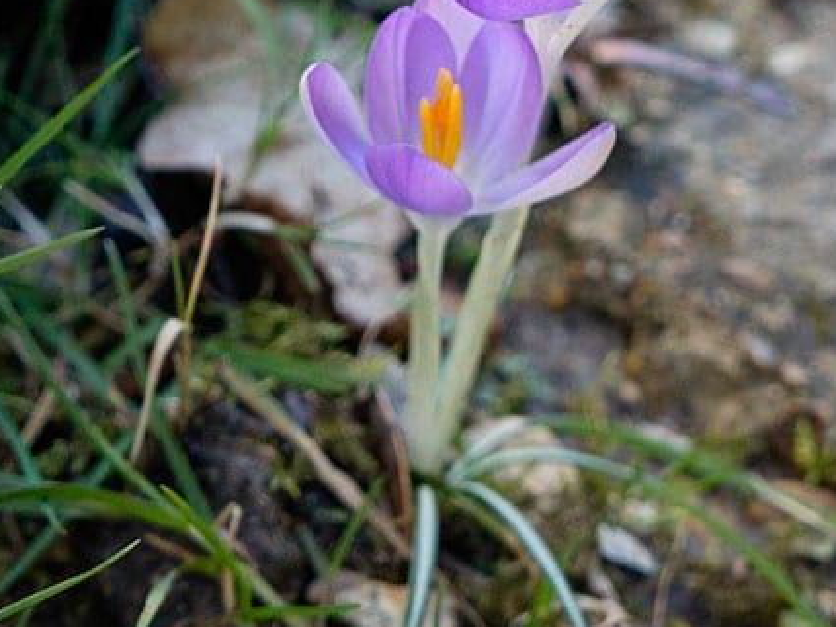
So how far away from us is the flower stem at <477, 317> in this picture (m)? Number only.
0.308
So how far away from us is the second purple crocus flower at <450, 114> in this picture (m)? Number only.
0.281
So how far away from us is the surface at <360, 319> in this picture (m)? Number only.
0.360
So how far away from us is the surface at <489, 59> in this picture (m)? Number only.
0.277
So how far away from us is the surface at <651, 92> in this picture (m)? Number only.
0.424
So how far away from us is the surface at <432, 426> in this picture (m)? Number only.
0.321
